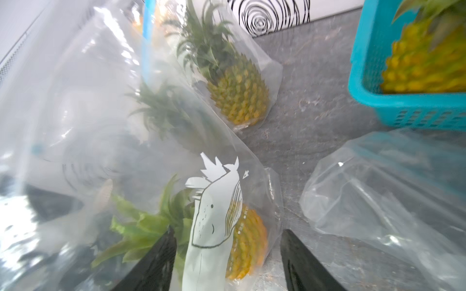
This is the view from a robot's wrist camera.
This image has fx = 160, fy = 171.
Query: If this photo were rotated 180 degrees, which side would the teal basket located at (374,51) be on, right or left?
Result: Left
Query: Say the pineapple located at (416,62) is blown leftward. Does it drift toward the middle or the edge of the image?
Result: The middle
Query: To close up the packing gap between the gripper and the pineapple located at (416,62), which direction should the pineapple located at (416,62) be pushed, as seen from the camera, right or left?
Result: Left
